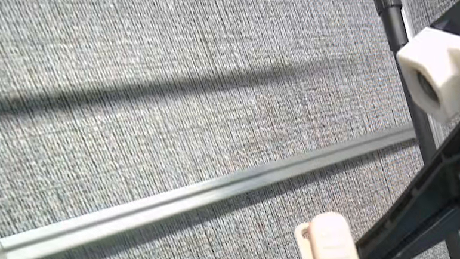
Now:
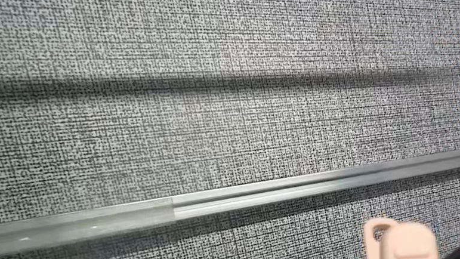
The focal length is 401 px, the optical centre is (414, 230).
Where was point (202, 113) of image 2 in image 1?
[27, 139]
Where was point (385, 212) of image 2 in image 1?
[272, 217]
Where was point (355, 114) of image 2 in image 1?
[221, 119]
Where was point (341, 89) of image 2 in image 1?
[200, 94]
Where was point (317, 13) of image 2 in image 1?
[157, 14]
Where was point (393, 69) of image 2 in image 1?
[256, 68]
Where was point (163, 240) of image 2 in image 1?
out of view
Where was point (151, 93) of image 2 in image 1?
out of view
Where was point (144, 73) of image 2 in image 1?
out of view
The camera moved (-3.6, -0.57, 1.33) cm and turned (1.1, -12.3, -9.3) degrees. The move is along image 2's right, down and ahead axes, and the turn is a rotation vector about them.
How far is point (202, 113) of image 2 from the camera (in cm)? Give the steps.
Match in image 1: (27, 139)
Lens distortion: small, but non-square pixels can throw off triangulation
Depth by eye ~ 53.7 cm
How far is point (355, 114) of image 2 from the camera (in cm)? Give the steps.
Match in image 1: (221, 119)
Lens distortion: small, but non-square pixels can throw off triangulation
Depth by eye ~ 65.4 cm
